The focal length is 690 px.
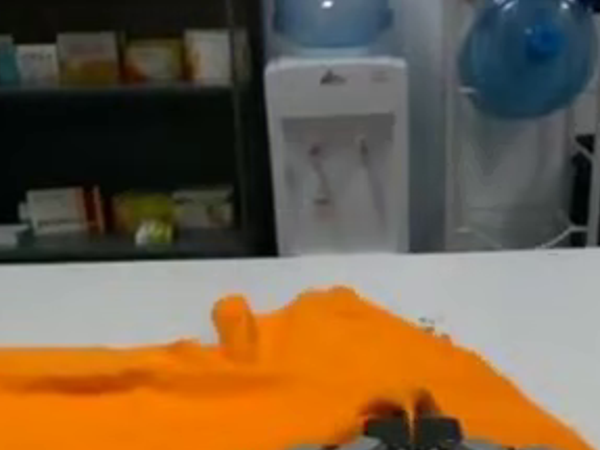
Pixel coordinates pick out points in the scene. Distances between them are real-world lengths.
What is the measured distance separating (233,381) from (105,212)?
1.578 m

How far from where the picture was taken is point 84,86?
5.302 ft

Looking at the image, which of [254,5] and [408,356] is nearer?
[408,356]

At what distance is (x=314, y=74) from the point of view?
1.442 meters

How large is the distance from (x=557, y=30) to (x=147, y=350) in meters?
1.103

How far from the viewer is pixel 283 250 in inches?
62.03

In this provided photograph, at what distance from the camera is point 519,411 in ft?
1.181

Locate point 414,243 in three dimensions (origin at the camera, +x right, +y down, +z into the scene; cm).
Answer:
(33.5, 5.5, 194.6)

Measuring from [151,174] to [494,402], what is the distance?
1.649 meters

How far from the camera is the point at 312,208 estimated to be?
61.46 inches

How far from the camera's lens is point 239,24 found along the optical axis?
5.835 feet

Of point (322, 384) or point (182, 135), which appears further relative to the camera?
point (182, 135)

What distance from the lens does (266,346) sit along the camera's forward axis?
473mm

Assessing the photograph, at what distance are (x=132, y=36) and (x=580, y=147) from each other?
1.174 meters

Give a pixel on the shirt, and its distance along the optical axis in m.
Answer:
[15, 442], 0.383 m

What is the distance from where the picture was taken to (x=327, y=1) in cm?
149.6

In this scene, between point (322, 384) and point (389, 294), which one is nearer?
point (322, 384)

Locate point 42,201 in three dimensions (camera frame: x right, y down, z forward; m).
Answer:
(-0.657, -0.056, 1.860)
